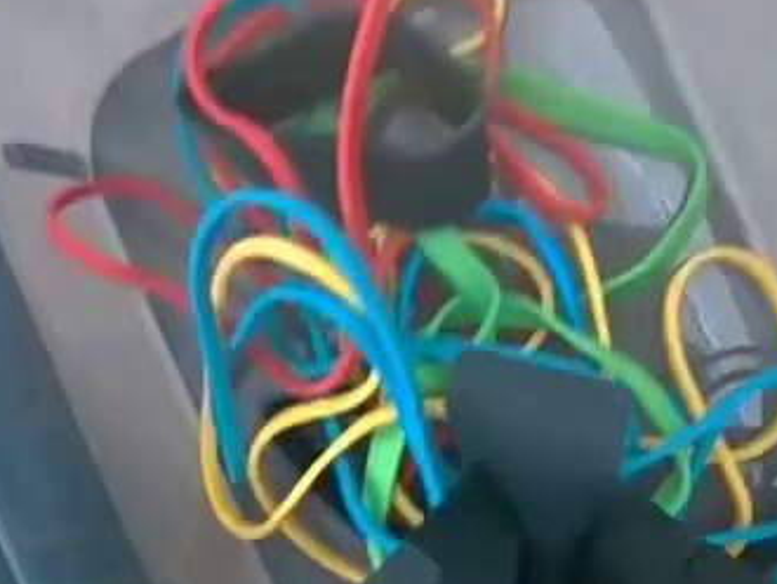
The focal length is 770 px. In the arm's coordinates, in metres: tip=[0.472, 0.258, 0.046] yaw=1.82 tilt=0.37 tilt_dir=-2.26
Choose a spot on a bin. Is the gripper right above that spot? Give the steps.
Bin: at (17, 429)
Where the gripper would land: (563, 436)
Offset right in the picture ≈ -0.123 m
Offset up in the picture ≈ -0.003 m
Picture right, in the arm's axes = (cos(yaw), sin(yaw)) = (cos(1.82), sin(1.82)) = (-0.247, 0.969)
Picture up, in the arm's axes = (-sin(yaw), cos(yaw)) = (-0.969, -0.247)
Move = offset right * picture right + offset up * picture up = -0.123 * (-0.247, 0.969) + (-0.003) * (-0.969, -0.247) = (0.033, -0.118) m
Goal = tip + move = (0.472, 0.258) + (0.033, -0.118) = (0.505, 0.140) m
Length of the move = sqrt(0.033^2 + (-0.118)^2) = 0.123 m
Lined up (within 0.02 m)? 0.123 >= 0.02, so no
